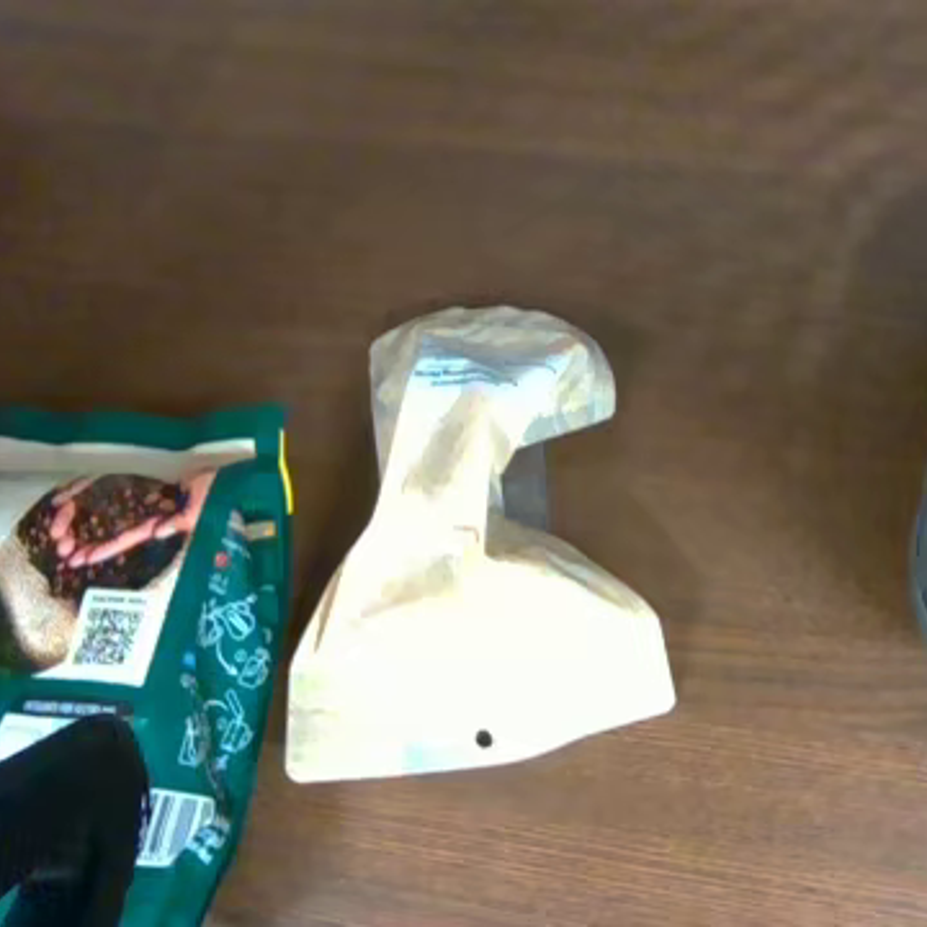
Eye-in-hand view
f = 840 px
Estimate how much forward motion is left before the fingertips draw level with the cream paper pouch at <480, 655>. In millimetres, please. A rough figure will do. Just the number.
182

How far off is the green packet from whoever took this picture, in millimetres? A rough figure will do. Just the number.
303

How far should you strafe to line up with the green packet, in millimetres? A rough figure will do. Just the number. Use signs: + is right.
-207

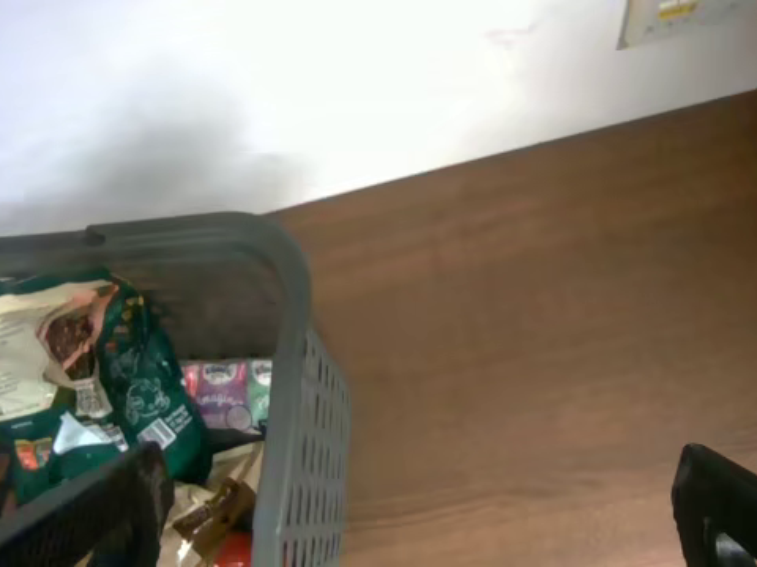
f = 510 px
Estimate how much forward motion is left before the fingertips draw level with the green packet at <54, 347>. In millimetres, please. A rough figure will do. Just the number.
278

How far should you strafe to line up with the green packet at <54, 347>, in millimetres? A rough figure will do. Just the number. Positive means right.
-301

